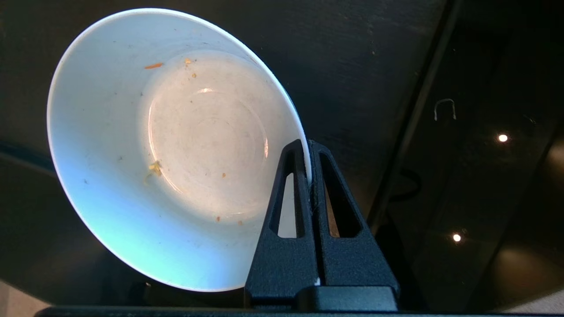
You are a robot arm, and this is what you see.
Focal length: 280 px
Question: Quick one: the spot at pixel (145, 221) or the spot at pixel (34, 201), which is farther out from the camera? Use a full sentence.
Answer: Checking the spot at pixel (34, 201) against the spot at pixel (145, 221), the farther from the camera turns out to be the spot at pixel (34, 201).

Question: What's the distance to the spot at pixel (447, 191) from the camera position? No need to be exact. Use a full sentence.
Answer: The spot at pixel (447, 191) is at a depth of 18 cm.

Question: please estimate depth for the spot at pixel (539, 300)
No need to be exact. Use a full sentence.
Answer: The camera is separated from the spot at pixel (539, 300) by 18 cm.

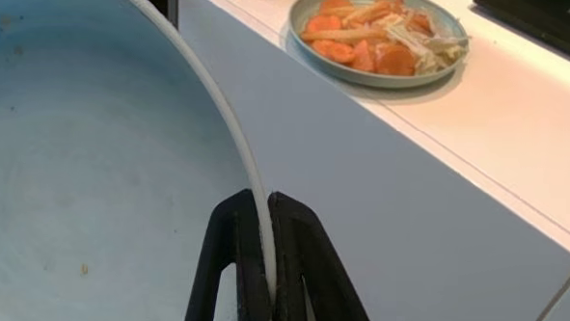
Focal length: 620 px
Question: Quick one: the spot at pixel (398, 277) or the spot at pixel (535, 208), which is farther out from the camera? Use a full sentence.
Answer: Checking the spot at pixel (535, 208) against the spot at pixel (398, 277), the farther from the camera turns out to be the spot at pixel (398, 277).

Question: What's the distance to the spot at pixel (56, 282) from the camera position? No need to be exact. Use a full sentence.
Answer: The spot at pixel (56, 282) is at a depth of 17 cm.

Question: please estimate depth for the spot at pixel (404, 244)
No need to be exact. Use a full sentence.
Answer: The camera is separated from the spot at pixel (404, 244) by 70 cm.

